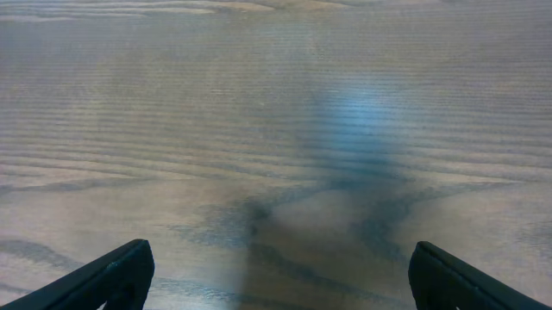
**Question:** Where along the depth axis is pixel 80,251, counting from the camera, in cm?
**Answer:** 19.2 centimetres

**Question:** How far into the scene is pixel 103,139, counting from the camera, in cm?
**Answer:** 23.1 centimetres

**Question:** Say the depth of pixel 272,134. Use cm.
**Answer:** 21.8 centimetres

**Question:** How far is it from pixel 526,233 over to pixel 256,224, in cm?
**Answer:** 16.8 centimetres

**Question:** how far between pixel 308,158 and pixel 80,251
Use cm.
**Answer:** 17.2 centimetres

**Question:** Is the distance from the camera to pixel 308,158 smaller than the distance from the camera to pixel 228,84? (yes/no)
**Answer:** Yes

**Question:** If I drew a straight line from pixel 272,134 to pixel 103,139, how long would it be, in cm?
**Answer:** 14.1 centimetres

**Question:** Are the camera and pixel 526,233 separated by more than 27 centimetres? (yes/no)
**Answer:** No

